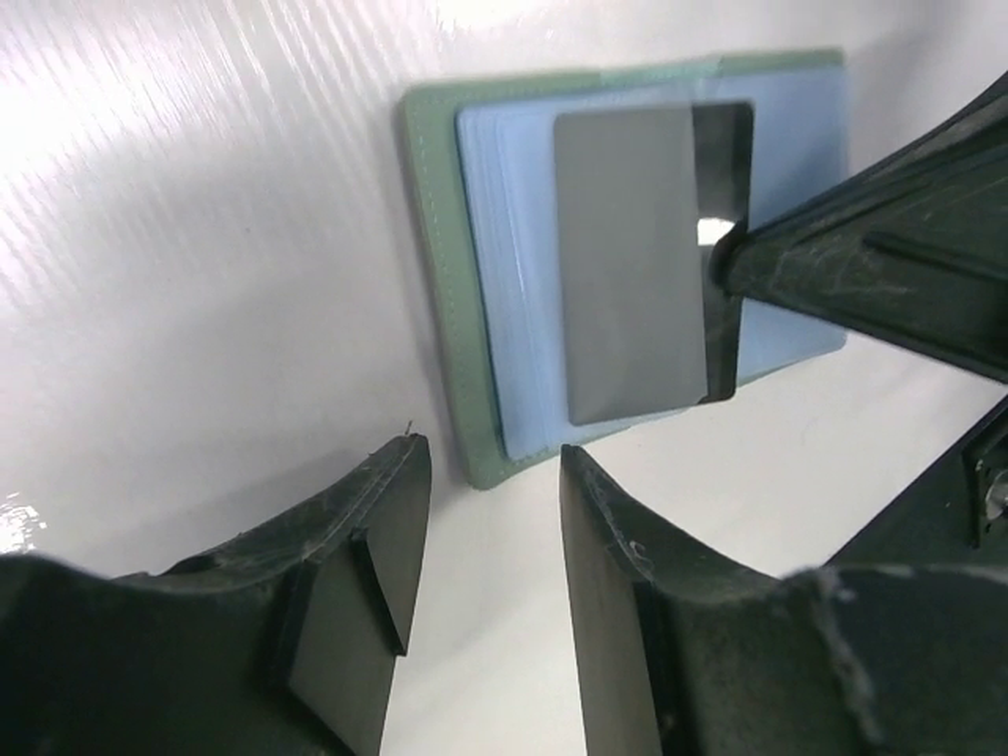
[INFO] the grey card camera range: 16.9 cm
